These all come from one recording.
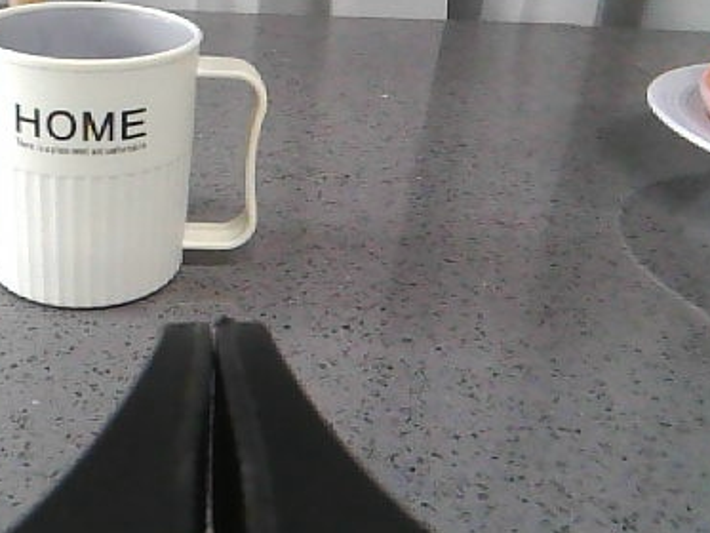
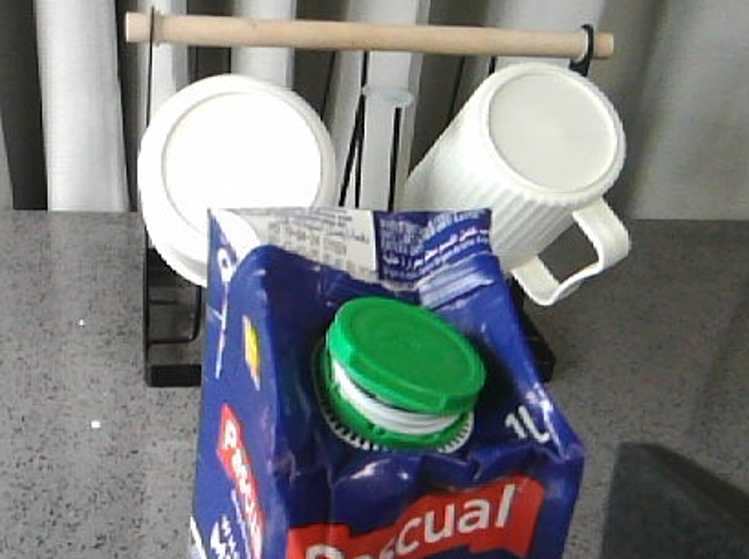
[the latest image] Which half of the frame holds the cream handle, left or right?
right
